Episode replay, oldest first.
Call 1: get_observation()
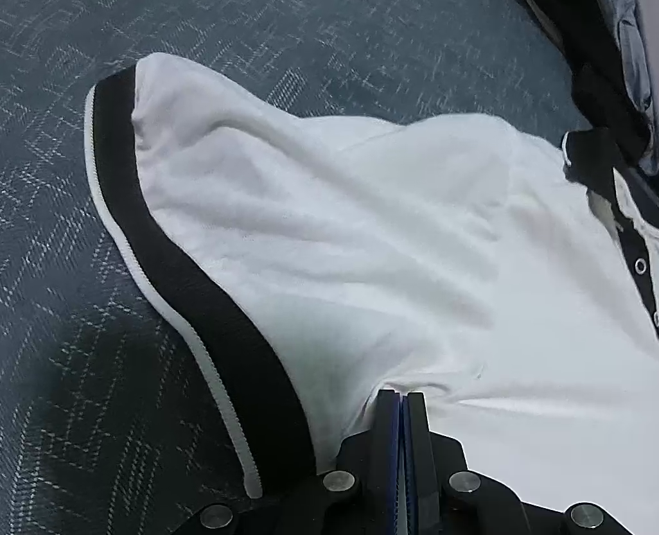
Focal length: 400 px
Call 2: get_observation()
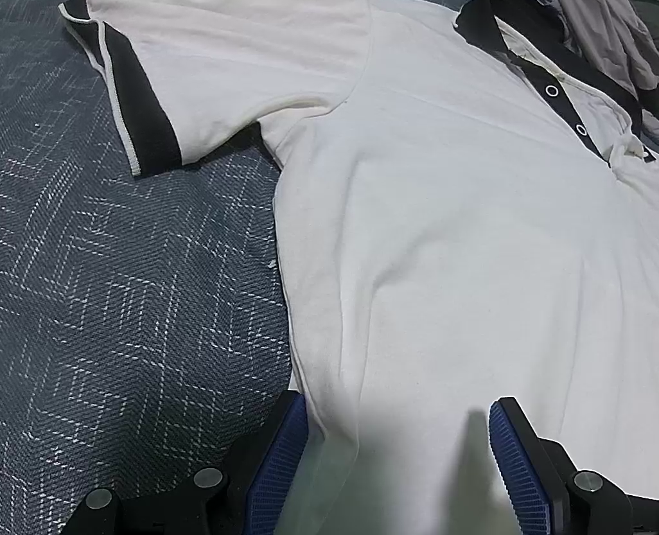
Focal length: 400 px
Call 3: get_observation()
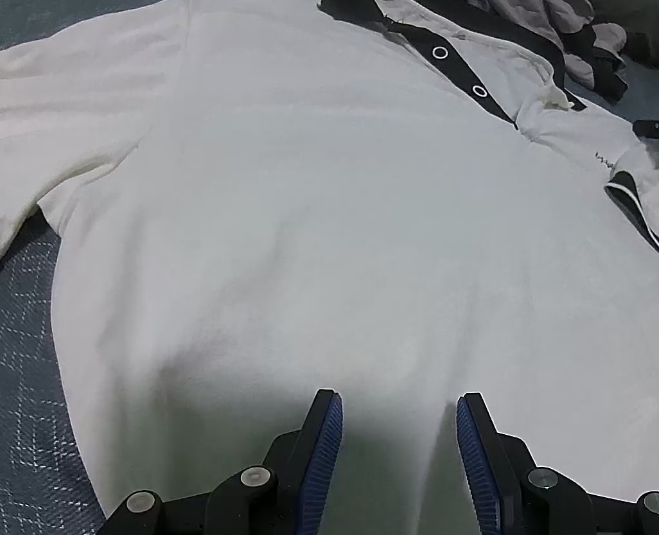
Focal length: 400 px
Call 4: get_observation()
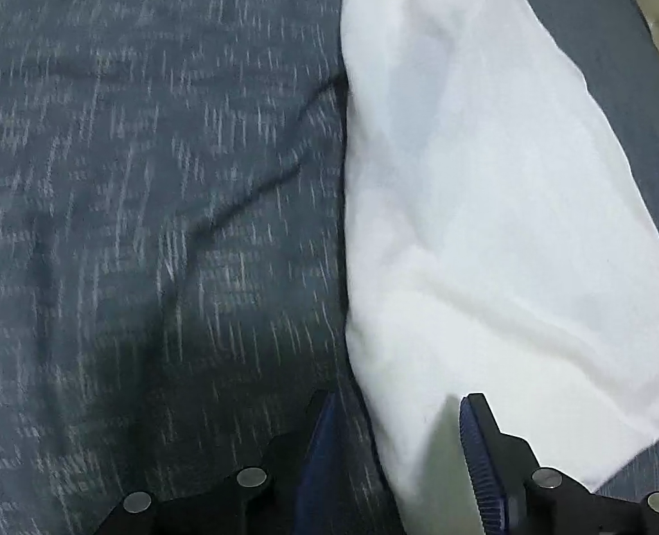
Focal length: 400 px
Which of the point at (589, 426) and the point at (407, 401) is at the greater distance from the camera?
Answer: the point at (589, 426)
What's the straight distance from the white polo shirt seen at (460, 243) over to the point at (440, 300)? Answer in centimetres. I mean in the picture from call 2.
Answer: 2.8 cm
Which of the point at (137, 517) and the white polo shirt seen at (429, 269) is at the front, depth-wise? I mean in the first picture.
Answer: the point at (137, 517)
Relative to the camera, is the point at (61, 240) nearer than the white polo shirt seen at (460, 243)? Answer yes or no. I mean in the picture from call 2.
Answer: yes
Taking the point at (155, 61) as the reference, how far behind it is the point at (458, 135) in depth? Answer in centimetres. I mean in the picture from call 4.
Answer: 3.1 cm
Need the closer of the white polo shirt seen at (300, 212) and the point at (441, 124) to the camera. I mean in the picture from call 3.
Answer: the white polo shirt seen at (300, 212)
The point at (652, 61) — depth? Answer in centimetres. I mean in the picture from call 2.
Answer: 39.0 cm
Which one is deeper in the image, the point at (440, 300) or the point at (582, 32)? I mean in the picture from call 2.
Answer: the point at (582, 32)
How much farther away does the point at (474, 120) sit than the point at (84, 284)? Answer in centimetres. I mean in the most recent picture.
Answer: 6.7 cm
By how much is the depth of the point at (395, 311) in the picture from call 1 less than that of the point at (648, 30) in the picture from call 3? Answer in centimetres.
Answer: 48.3 cm
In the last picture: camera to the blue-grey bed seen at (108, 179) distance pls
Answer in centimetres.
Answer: 12.5 cm
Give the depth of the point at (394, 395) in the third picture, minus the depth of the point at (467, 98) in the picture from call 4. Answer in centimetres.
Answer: -5.7 cm
